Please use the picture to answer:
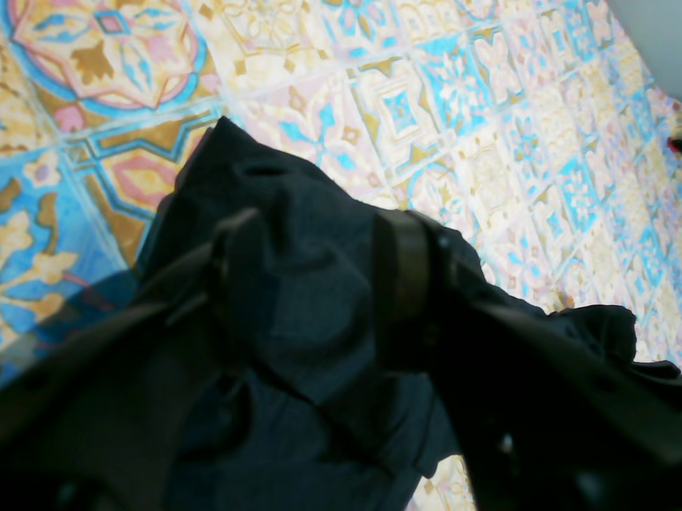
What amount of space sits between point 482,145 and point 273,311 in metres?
0.282

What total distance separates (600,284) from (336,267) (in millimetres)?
446

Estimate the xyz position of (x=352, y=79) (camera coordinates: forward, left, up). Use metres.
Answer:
(0.270, -0.008, 0.123)

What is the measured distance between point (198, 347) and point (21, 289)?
10.6 cm

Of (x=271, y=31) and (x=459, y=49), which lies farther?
(x=459, y=49)

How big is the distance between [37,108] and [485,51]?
384 mm

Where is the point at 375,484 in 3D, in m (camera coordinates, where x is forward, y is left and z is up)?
(0.209, -0.019, -0.125)

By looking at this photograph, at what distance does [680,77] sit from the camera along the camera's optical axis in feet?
2.531

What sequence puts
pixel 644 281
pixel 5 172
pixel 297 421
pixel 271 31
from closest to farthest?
pixel 5 172
pixel 297 421
pixel 271 31
pixel 644 281

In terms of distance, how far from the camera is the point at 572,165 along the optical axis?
0.483 meters

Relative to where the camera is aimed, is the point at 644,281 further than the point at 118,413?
Yes

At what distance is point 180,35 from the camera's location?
197 mm

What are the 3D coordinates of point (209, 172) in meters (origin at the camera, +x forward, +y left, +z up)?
(0.169, 0.058, 0.037)

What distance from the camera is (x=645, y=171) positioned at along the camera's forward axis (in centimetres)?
67.4

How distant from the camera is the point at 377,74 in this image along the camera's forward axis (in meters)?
0.286

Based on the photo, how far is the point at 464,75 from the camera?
0.359 meters

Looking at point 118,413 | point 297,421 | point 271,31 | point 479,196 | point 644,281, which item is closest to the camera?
point 118,413

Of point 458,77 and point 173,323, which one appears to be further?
point 458,77

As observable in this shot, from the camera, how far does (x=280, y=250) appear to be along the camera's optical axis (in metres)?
0.172

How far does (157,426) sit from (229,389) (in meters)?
0.095

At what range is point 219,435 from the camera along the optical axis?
16.5 cm

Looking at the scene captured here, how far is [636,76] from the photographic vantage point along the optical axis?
0.722 m

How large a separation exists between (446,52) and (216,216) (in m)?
0.284
